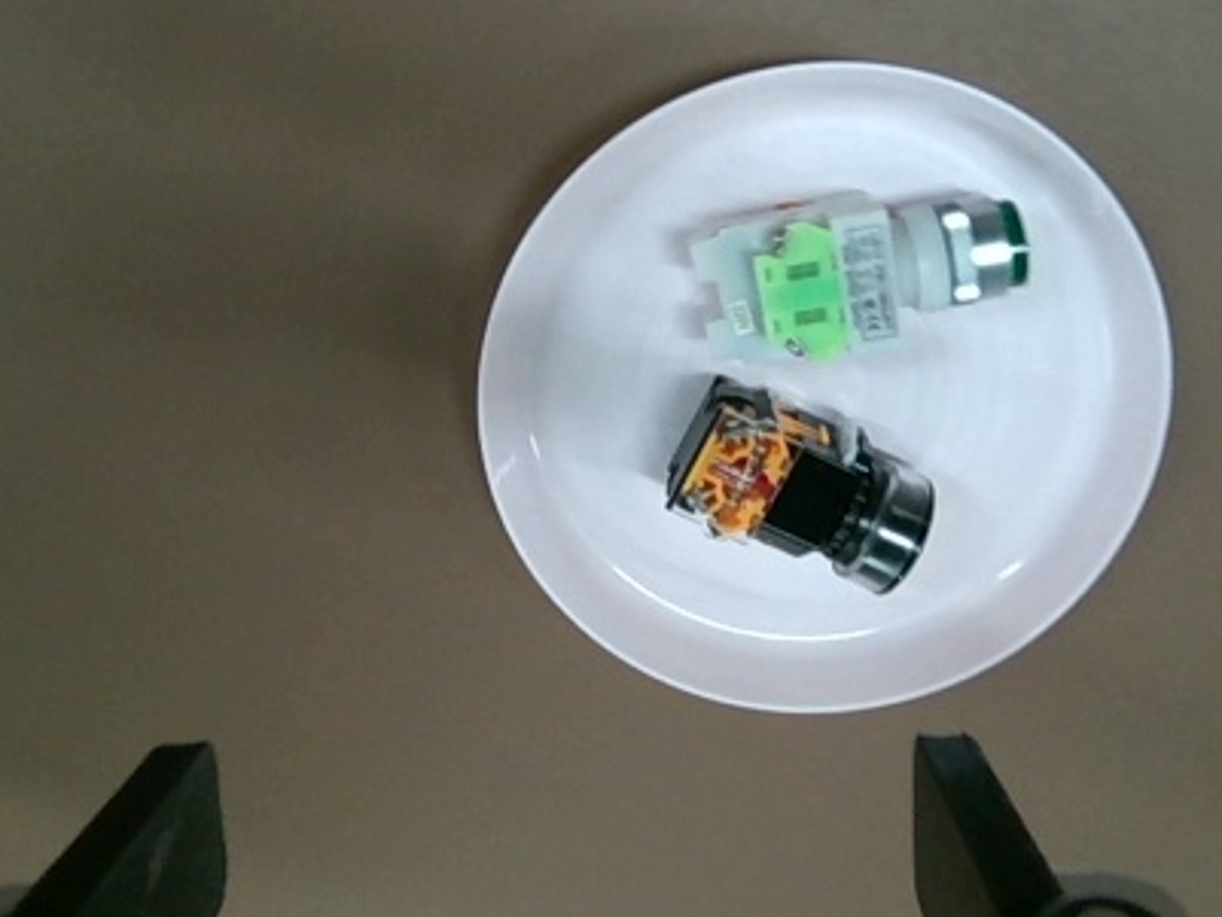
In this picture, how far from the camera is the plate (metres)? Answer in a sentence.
Its depth is about 0.330 metres.

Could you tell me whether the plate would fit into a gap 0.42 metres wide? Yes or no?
Yes.

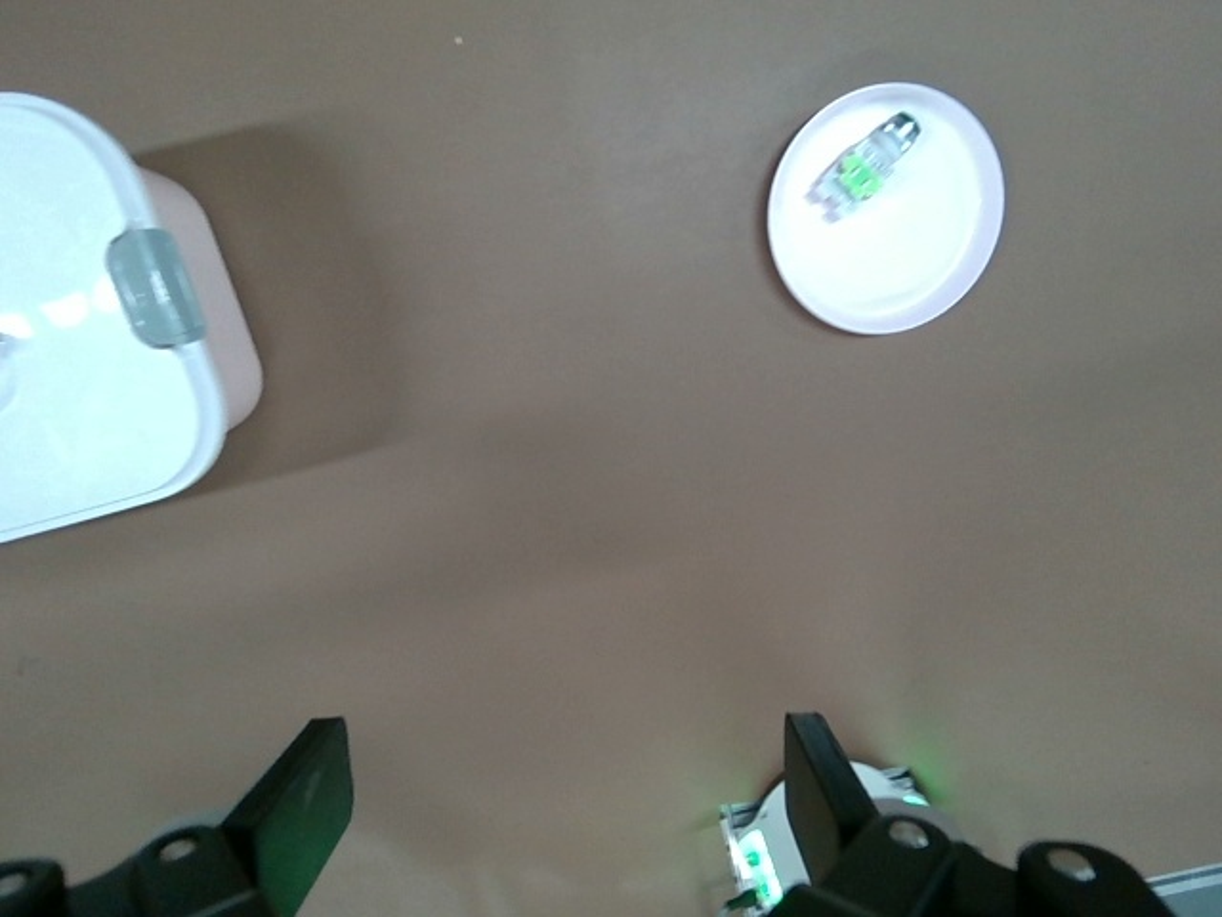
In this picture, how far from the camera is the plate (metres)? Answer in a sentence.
Its depth is about 0.592 metres.

